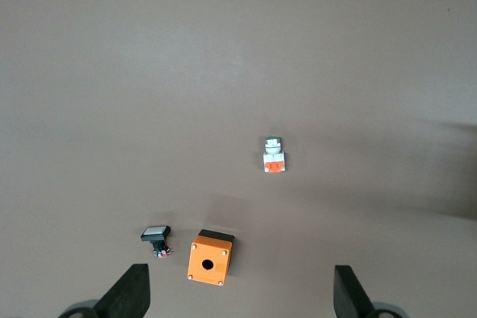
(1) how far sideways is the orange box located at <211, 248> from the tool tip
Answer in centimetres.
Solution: 8.3cm to the left
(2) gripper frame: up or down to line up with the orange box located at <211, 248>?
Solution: down
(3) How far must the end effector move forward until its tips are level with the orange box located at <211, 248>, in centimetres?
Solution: ~40.5cm
